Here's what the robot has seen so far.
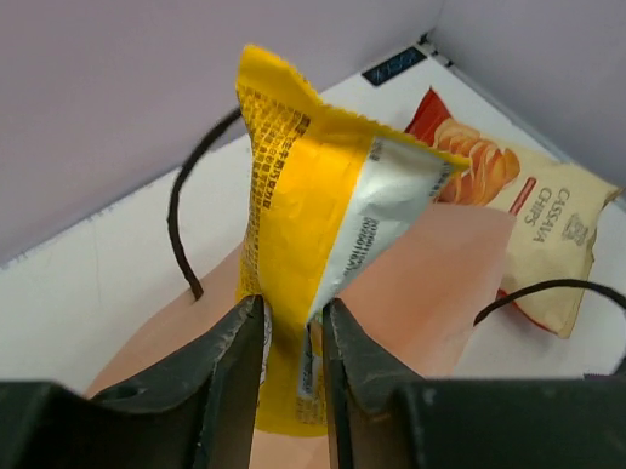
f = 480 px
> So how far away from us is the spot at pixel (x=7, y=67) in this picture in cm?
35.9 centimetres
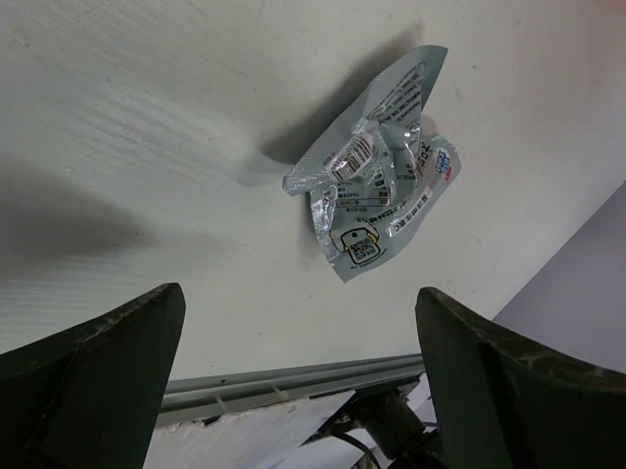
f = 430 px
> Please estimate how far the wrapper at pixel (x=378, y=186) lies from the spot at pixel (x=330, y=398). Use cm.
29.9 centimetres
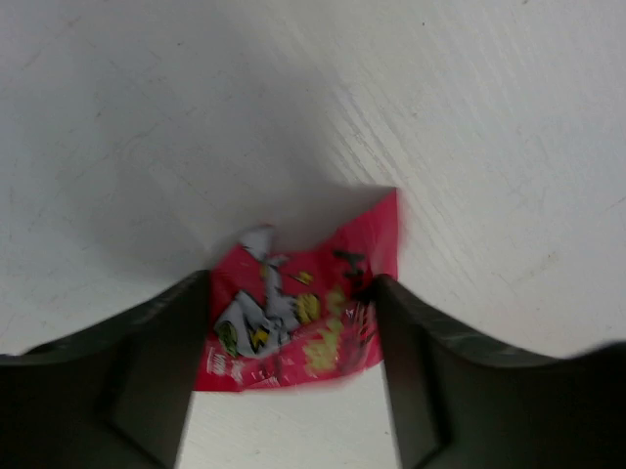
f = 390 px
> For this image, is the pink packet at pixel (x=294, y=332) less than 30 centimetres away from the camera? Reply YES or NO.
YES
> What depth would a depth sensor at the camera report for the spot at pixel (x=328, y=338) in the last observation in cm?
13.6 centimetres
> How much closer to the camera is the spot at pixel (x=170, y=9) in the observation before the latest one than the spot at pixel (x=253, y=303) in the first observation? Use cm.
2.3 centimetres
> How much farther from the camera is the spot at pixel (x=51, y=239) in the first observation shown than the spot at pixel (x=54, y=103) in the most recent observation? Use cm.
40.4 centimetres
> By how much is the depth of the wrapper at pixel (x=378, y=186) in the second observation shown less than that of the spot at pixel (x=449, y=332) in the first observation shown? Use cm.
4.0 centimetres
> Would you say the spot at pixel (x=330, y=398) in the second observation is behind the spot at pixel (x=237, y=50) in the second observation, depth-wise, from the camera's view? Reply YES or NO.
YES
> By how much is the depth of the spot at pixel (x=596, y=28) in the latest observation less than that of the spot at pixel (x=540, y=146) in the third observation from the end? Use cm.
51.5 centimetres
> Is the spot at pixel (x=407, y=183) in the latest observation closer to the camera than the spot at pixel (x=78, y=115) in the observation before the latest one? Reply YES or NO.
NO
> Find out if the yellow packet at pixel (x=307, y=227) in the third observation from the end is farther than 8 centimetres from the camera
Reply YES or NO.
YES
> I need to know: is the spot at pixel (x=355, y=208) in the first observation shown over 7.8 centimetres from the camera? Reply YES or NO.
YES
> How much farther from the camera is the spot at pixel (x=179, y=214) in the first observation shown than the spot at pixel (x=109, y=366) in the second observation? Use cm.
45.0 centimetres
